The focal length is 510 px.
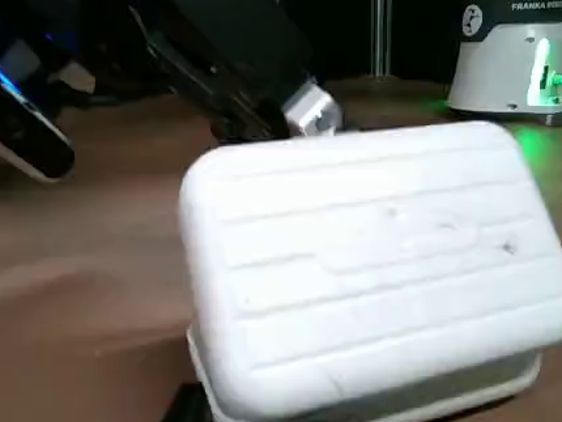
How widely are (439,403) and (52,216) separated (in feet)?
1.039

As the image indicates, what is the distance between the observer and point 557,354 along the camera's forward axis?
184mm

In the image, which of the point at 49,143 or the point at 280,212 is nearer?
the point at 280,212

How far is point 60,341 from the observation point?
0.211 meters

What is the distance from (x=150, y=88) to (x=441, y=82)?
3.250ft

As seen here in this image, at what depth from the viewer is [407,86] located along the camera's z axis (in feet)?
3.497

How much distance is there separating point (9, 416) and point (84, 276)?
0.110 meters

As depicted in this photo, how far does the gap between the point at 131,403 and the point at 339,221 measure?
0.098m

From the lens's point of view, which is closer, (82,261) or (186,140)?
(82,261)

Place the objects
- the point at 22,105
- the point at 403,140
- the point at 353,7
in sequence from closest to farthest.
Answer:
1. the point at 403,140
2. the point at 22,105
3. the point at 353,7

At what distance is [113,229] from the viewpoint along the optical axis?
1.121 ft

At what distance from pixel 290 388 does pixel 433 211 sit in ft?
0.217

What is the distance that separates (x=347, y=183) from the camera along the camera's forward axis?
144 millimetres

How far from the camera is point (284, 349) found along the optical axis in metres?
0.125

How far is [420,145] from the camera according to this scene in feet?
0.508

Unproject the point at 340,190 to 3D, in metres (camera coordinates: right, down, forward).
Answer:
(0.017, -0.006, 0.143)

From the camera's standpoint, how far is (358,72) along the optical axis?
4.421 feet

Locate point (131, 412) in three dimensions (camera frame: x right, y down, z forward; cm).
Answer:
(-5.1, 6.8, 16.7)

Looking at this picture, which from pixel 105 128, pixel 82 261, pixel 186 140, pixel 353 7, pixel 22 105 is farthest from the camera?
pixel 353 7

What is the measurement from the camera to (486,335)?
13.8 cm

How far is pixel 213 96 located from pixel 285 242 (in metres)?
0.097

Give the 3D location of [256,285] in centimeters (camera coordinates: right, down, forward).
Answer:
(-0.6, 1.9, 13.0)

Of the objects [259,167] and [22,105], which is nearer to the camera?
[259,167]
